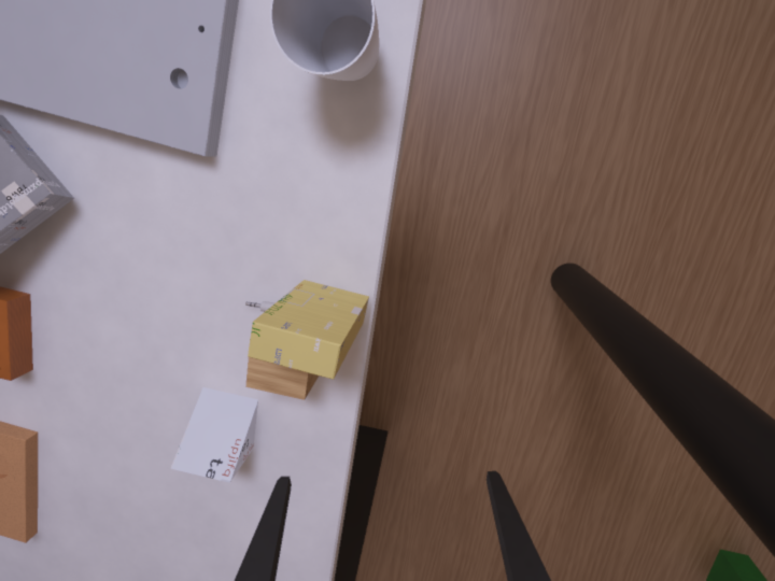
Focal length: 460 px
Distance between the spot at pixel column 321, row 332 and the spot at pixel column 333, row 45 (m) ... 0.197
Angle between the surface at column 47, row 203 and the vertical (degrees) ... 1
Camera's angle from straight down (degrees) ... 17
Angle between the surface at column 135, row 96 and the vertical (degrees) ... 90
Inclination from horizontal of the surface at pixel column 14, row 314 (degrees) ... 90
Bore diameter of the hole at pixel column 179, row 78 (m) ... 0.014
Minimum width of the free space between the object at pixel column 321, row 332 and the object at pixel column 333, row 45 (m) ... 0.142
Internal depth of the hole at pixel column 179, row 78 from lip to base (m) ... 0.009
